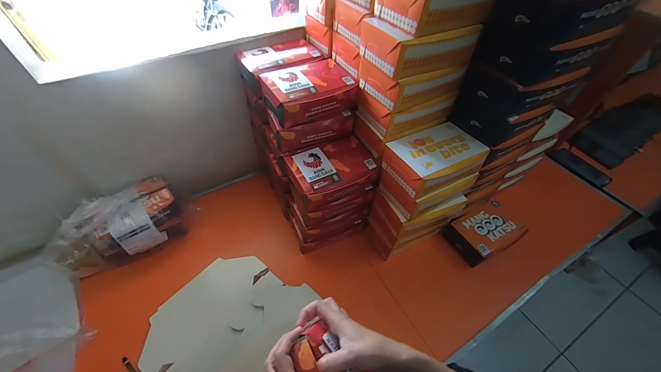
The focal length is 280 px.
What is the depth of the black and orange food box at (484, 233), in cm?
73.3
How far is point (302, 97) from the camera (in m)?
0.554
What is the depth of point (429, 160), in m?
0.526
